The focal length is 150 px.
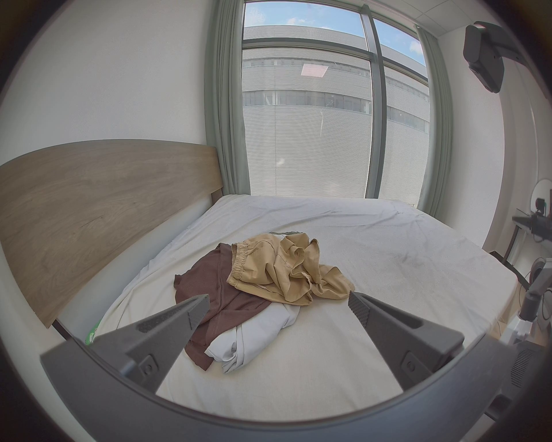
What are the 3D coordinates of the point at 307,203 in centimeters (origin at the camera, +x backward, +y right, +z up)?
(-119.1, 26.3, 14.7)

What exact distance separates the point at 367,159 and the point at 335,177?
440 millimetres

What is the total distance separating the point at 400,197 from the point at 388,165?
1.442 ft

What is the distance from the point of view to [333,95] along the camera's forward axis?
1.172m

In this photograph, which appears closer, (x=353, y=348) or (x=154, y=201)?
(x=353, y=348)

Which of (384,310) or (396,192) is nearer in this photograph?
(384,310)

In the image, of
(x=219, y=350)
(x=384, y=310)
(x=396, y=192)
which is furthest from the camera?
(x=396, y=192)

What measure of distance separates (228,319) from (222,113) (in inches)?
56.99

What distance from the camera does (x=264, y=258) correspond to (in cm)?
35.9

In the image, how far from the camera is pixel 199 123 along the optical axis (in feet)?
3.392

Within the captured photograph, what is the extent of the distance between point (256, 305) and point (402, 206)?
5.136ft

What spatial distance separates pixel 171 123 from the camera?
0.684 meters

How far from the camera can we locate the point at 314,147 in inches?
54.57

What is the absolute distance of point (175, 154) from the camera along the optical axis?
696 millimetres

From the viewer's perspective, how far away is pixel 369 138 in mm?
1325

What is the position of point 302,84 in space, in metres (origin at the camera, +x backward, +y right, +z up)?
(-1.141, 0.269, 1.352)

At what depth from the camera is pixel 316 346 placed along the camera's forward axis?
259 millimetres

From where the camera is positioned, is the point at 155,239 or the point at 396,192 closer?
the point at 155,239

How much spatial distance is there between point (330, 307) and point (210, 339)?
303 mm

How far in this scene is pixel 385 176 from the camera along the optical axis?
4.512 feet

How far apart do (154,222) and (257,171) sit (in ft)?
3.697

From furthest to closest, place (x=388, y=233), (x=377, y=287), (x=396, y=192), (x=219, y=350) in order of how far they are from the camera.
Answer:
(x=396, y=192) > (x=388, y=233) > (x=377, y=287) > (x=219, y=350)

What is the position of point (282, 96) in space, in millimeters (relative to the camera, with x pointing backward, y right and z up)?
(-1198, 66, 1219)
